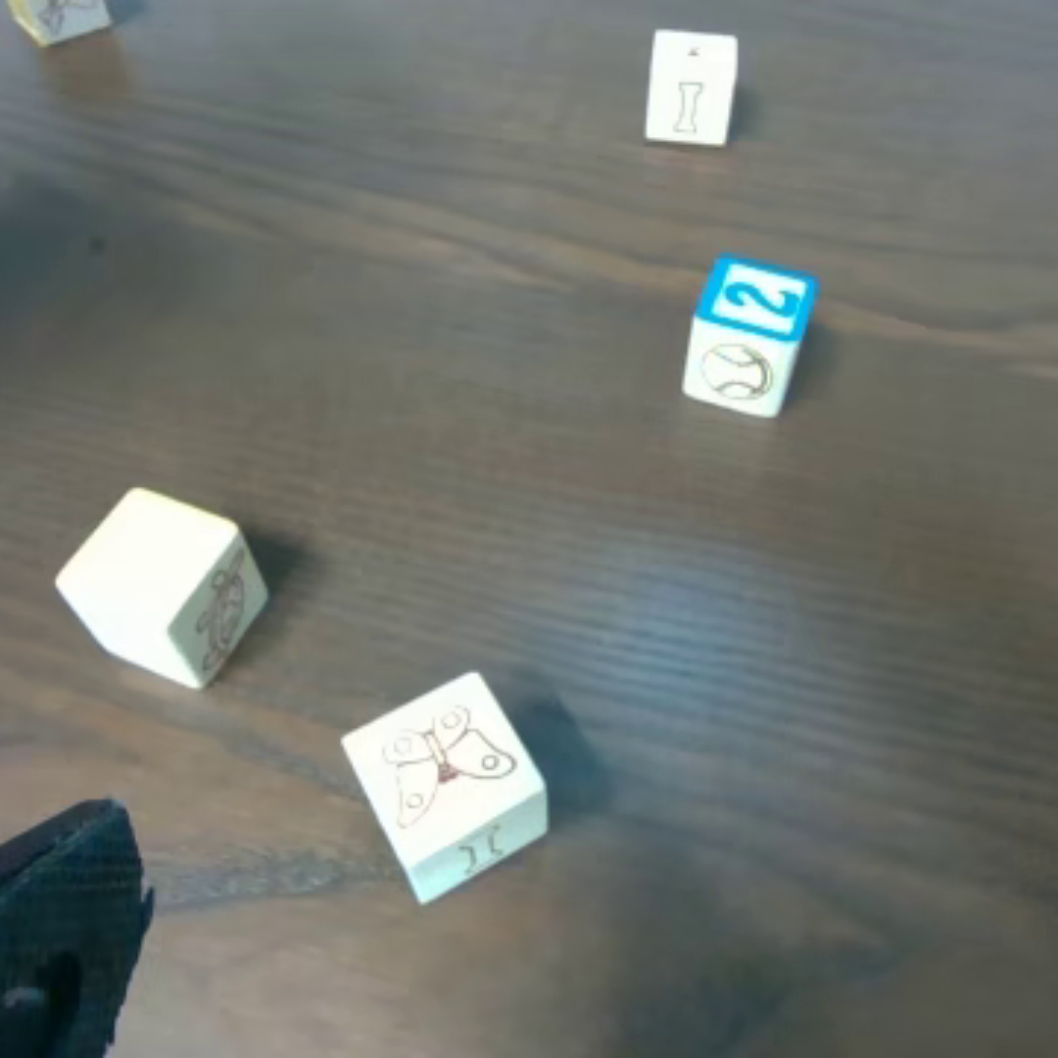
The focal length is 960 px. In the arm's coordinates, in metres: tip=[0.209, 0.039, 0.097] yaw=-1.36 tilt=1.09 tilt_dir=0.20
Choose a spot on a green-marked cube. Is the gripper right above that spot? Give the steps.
Green-marked cube: at (445, 780)
Where the gripper would land: (579, 1056)
Gap right in the image ≈ -0.027 m
Gap up in the image ≈ 0.042 m
Image right, in the arm's axes = (cos(yaw), sin(yaw)) = (cos(-1.36), sin(-1.36)) = (0.209, -0.978)
Image up, in the arm's axes = (-sin(yaw), cos(yaw)) = (0.978, 0.209)
Move = gap right · image right + gap up · image up = -0.027 · (0.209, -0.978) + 0.042 · (0.978, 0.209) = (0.035, 0.035) m
New position = tip + move = (0.209, 0.039) + (0.035, 0.035) = (0.244, 0.074) m
Length of the move = √(0.035² + 0.035²) = 0.049 m
Lined up (within 0.02 m)? 0.049 ≥ 0.02, so no
